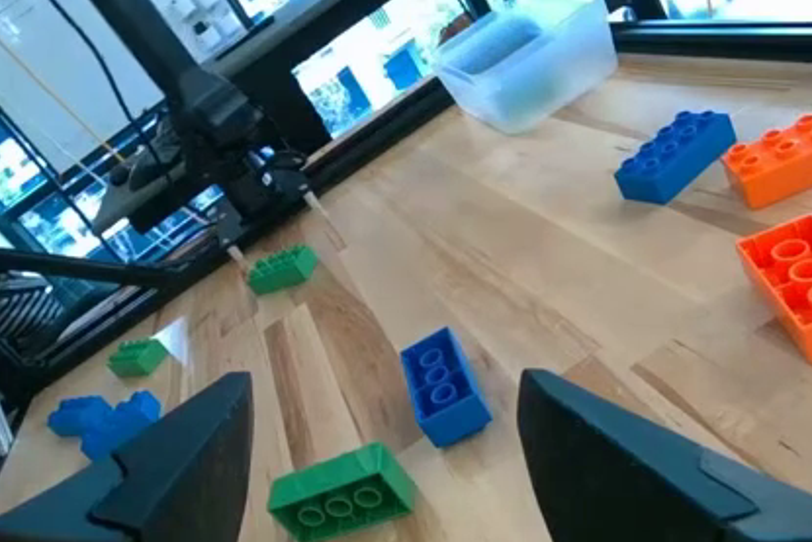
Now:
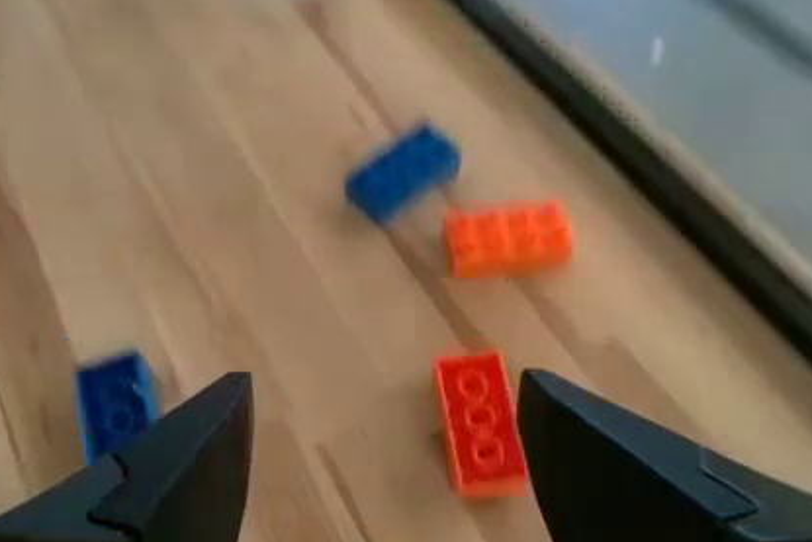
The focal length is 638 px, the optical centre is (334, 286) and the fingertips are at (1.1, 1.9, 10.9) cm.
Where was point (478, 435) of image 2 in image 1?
out of view
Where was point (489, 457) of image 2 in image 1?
out of view
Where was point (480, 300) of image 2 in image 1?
[791, 212]
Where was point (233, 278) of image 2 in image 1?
[529, 279]
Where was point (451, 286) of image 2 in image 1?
[753, 216]
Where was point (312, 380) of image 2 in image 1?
[616, 321]
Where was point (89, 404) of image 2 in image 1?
[411, 366]
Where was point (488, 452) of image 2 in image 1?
out of view
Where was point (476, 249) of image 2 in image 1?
[762, 160]
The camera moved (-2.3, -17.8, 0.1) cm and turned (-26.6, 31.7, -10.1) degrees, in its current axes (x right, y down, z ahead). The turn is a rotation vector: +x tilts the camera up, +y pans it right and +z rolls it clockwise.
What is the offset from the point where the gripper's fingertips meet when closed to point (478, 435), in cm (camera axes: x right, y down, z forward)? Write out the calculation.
In image 1: out of view, so can't triangulate
Estimated depth ≈ 28.7 cm
Right of the camera = (x − centre x) × depth ÷ focal length = (478 − 334) × 28.7 ÷ 638 = 6.5 cm
Down from the camera = (y − centre y) × depth ÷ focal length = (435 − 286) × 28.7 ÷ 638 = 6.7 cm
From the fingertips = (right, down, depth) − fingertips = (6.5, 6.7, 28.7) − (1.1, 1.9, 10.9) = (5.4, 4.8, 17.8) cm
Between the fingers? no
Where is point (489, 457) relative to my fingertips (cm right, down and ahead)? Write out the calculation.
In image 1: out of view, so can't triangulate
Estimated depth ≈ 28.4 cm
Right of the camera = (x − centre x) × depth ÷ focal length = (489 − 334) × 28.4 ÷ 638 = 6.9 cm
Down from the camera = (y − centre y) × depth ÷ focal length = (457 − 286) × 28.4 ÷ 638 = 7.6 cm
From the fingertips = (right, down, depth) − fingertips = (6.9, 7.6, 28.4) − (1.1, 1.9, 10.9) = (5.8, 5.7, 17.5) cm
Between the fingers? no
